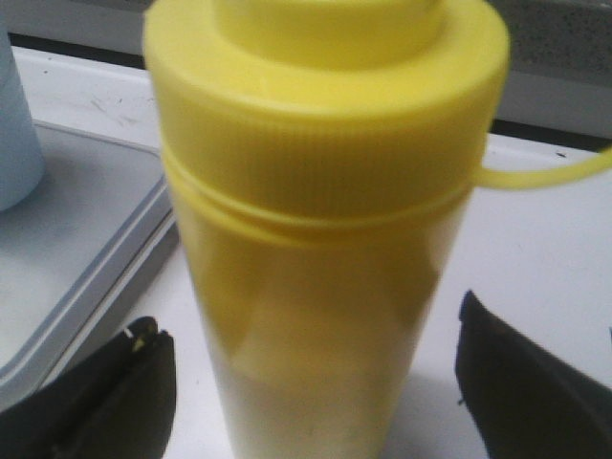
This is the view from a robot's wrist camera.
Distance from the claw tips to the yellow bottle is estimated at 6.6 centimeters.
